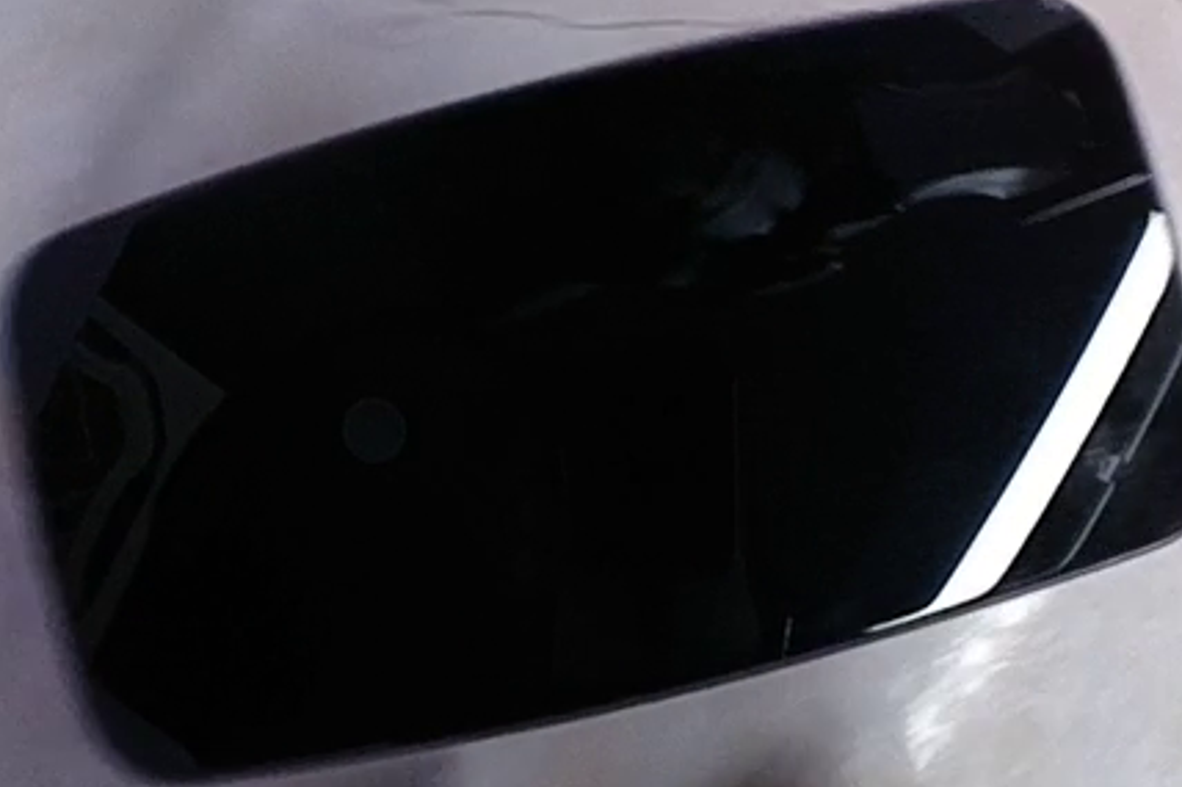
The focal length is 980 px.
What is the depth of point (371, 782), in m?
0.110
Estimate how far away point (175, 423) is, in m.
0.113
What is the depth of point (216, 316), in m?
0.113
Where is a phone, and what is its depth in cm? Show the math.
Position in the image: (631, 374)
Edges: (533, 83), (684, 689)
Span in the image = √((684 − 533)² + (689 − 83)²) = 625 px
True span ≈ 7.4 cm
Depth = focal length × true span ÷ span in the image = 980 × 7.4 ÷ 625 = 11.6 cm
